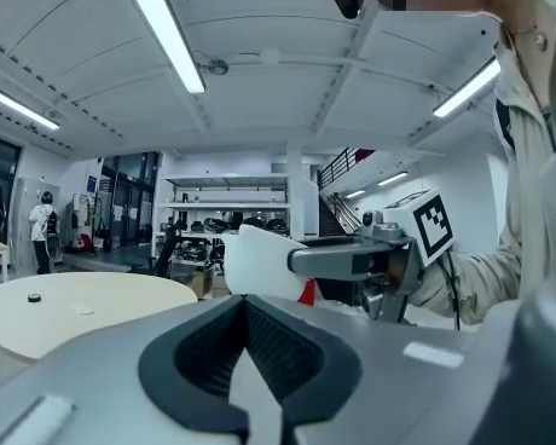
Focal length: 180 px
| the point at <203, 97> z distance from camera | 81.0 inches. |
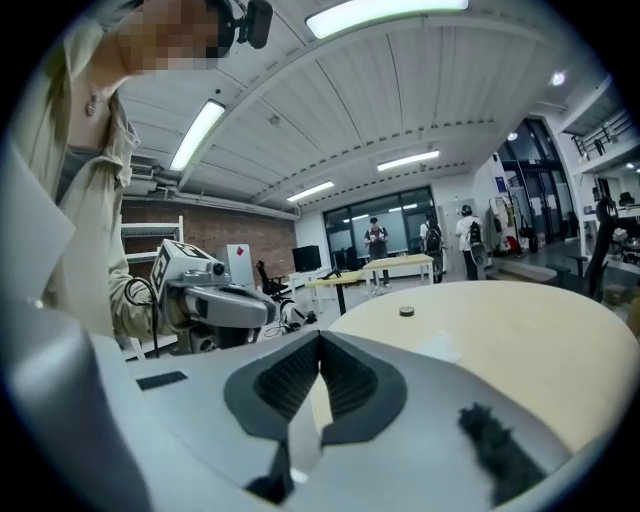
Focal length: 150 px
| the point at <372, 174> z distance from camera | 137.3 inches. |
